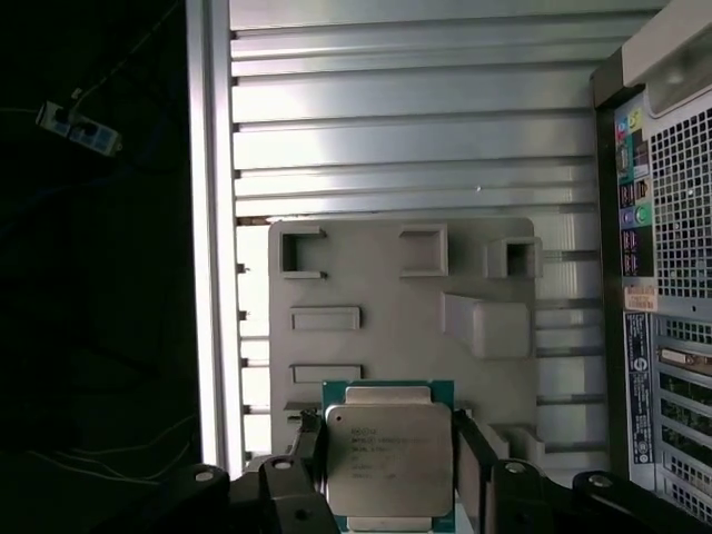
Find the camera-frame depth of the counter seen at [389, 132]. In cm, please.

Somewhere near 36.7cm.

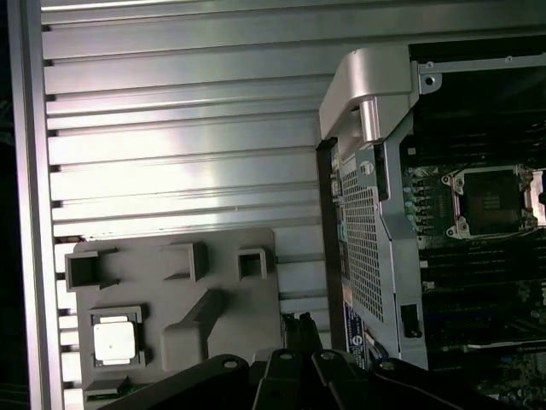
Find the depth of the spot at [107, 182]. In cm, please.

Somewhere near 37.2cm.

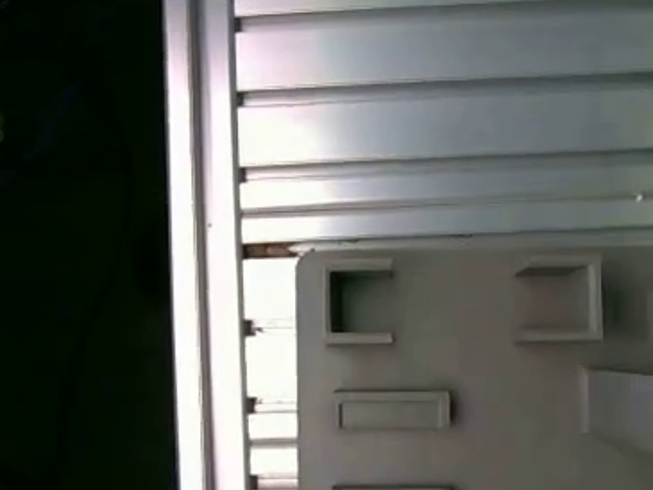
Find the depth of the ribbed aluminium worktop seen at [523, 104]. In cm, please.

Somewhere near 37.1cm.

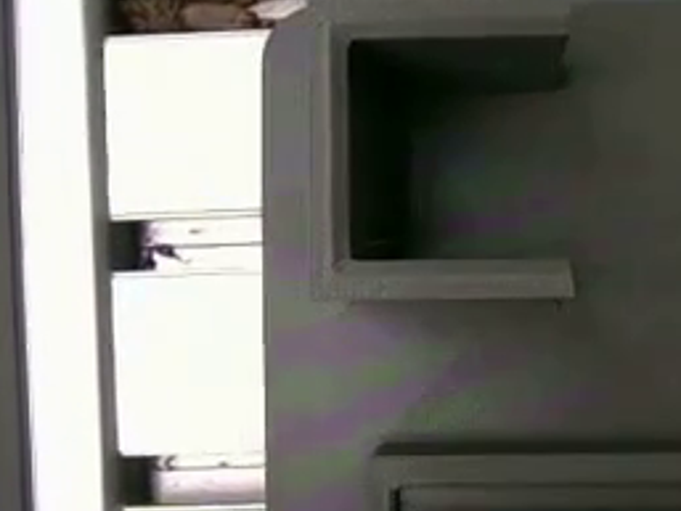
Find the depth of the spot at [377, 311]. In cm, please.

Somewhere near 17.2cm.

